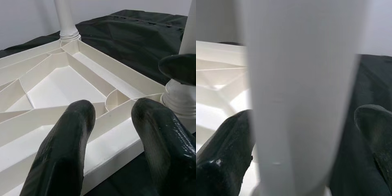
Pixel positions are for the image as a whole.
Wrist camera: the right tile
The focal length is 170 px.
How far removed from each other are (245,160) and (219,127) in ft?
0.06

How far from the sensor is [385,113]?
7.8 centimetres

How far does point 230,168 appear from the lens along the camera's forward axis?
0.06 metres

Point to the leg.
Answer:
(299, 94)

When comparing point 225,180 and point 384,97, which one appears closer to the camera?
point 225,180

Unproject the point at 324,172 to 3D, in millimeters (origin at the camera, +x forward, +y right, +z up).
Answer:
(80, 15, -36)

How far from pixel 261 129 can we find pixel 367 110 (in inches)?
2.24

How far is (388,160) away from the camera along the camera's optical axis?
0.07 meters

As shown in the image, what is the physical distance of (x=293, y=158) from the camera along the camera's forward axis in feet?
0.22

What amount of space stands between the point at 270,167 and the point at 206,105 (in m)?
0.18

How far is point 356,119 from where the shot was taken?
9.9cm

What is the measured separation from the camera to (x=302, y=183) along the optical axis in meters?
0.07

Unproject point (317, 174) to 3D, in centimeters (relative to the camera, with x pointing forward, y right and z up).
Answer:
(7.6, 1.1, -3.5)

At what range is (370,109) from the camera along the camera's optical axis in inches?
3.41

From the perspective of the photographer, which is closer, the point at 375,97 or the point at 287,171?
the point at 287,171

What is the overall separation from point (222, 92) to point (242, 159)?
17.7 cm

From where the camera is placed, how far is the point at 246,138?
75mm
